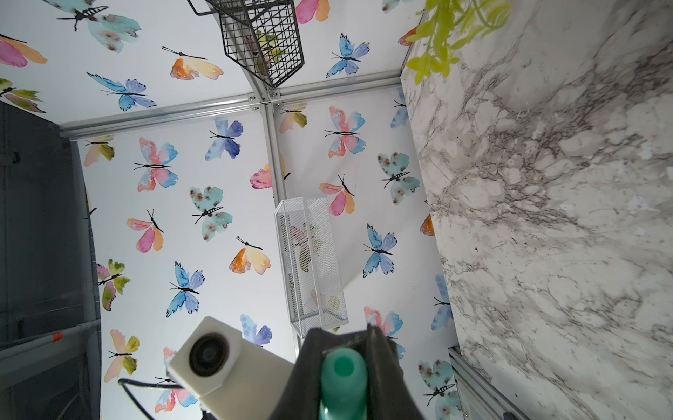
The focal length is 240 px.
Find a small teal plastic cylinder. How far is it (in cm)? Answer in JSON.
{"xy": [344, 368], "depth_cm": 7.2}
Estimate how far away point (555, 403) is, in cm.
32.4
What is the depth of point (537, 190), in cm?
29.5
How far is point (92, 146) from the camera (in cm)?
65.5
